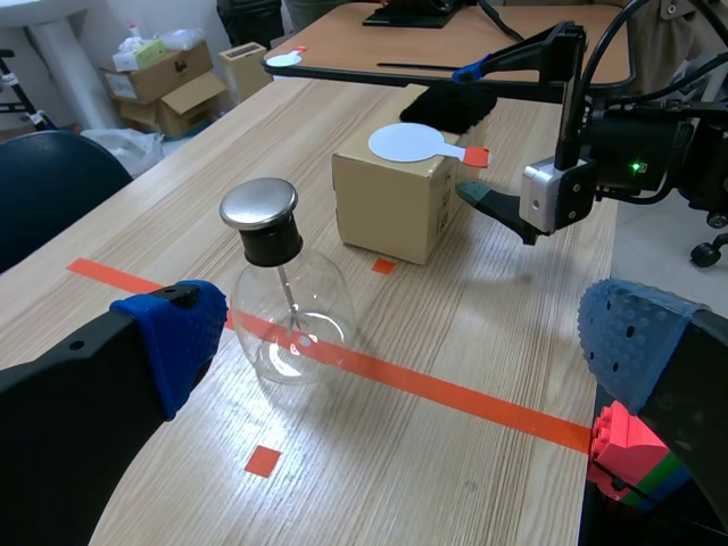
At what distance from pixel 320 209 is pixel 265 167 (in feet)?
0.44

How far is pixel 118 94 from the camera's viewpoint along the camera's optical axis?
205.7cm

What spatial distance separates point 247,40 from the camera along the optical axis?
2.34m

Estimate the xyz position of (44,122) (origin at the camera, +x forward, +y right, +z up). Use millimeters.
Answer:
(1650, -1205, 597)

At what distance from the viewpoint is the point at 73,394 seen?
0.228 ft

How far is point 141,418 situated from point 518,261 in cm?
41.2

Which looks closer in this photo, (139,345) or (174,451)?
(139,345)

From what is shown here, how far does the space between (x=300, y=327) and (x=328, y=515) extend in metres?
0.13

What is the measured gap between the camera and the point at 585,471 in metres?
0.30

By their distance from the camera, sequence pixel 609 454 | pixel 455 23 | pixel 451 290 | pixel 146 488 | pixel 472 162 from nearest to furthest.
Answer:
pixel 609 454
pixel 146 488
pixel 472 162
pixel 451 290
pixel 455 23

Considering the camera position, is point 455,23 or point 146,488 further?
point 455,23

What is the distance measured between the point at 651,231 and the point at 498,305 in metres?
1.57

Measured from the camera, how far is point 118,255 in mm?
499

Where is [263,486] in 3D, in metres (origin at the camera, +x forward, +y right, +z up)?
(0.308, -0.072, -0.142)

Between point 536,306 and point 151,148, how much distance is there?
6.866ft

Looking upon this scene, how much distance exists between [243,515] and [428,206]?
0.924 feet

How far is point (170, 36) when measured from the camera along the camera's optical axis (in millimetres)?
2104

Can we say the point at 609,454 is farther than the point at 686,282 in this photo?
No

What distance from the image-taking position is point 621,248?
159.6 cm

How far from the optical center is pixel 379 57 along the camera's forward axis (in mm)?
868

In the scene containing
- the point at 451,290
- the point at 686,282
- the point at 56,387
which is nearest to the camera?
the point at 56,387

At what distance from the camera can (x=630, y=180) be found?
33.4 centimetres

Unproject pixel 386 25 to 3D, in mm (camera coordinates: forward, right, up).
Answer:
(1013, 43, 586)
